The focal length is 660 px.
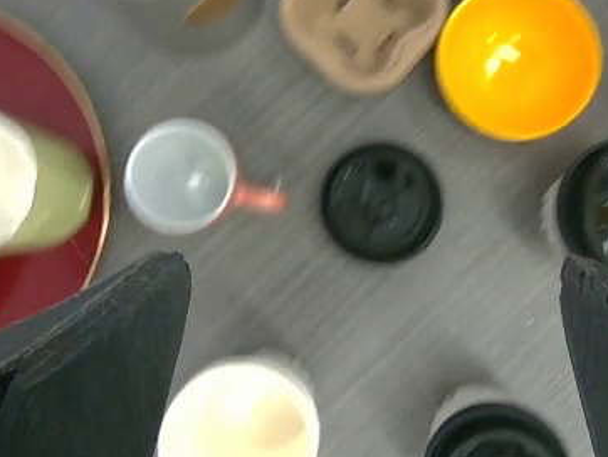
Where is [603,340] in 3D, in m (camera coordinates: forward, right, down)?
(0.116, 0.055, 0.021)

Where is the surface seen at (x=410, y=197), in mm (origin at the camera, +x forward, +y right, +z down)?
(453, 74, -22)

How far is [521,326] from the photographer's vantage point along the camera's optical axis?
485mm

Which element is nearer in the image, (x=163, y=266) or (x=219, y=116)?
(x=163, y=266)

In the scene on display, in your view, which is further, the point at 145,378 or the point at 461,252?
the point at 461,252

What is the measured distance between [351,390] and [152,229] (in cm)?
19.4

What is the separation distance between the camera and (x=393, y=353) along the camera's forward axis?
1.631 ft

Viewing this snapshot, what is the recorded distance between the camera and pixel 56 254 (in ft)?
1.71

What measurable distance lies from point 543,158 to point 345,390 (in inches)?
9.07

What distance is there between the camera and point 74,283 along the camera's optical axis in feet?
1.69

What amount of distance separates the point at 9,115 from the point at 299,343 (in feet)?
0.93

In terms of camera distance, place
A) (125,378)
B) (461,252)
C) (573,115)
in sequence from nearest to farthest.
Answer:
(125,378) < (573,115) < (461,252)

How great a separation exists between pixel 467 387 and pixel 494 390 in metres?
0.02

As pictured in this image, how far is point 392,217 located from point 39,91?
0.940 ft

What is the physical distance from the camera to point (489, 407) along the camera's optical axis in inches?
14.87

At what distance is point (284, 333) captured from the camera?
508mm

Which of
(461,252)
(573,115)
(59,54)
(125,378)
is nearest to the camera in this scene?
(125,378)

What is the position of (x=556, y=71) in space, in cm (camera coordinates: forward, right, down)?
(45.2, 18.2, -11.3)

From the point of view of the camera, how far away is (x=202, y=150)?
0.47m

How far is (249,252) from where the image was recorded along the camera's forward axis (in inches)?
20.18

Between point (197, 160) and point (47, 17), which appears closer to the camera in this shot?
point (197, 160)

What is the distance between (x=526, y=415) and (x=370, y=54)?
276 mm

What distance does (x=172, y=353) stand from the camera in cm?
14.5
